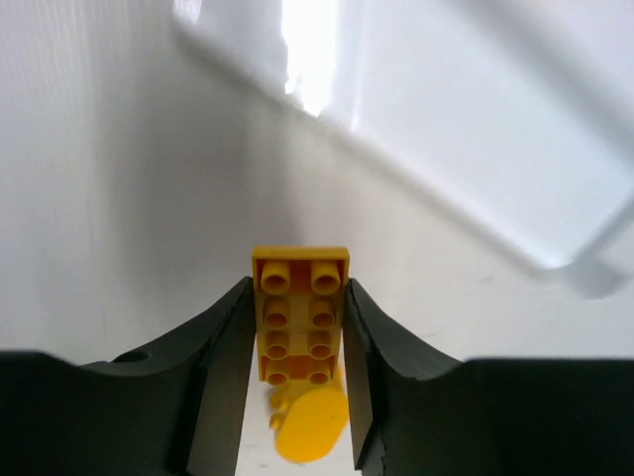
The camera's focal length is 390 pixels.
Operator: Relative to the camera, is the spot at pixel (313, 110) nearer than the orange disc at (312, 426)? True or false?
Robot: true
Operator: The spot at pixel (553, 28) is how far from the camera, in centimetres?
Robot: 18.6 cm
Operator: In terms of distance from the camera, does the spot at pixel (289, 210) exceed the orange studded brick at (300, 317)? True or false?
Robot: true
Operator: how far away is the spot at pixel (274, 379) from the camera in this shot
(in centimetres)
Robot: 15.4 cm
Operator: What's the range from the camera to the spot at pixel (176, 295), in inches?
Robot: 8.6 in
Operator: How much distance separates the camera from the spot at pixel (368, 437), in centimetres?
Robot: 7.3 cm
